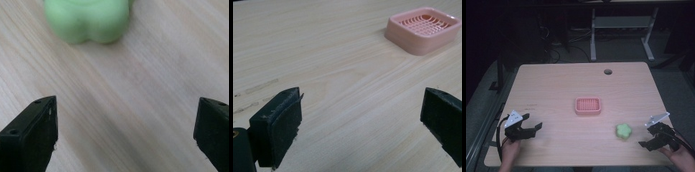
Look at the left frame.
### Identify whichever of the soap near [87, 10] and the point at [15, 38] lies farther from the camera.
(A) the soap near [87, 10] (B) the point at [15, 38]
B

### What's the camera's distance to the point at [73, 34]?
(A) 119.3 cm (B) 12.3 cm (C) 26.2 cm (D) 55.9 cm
B

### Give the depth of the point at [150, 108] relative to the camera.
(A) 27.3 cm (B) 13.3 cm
B

